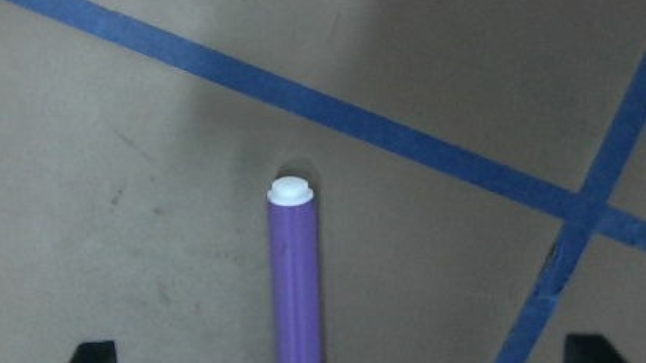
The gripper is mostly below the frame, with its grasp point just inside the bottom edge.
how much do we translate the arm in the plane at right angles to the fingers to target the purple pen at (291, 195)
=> left by 0.9 cm and up by 1.6 cm
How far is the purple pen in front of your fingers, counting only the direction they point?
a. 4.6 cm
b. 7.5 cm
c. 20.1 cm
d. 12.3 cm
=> b
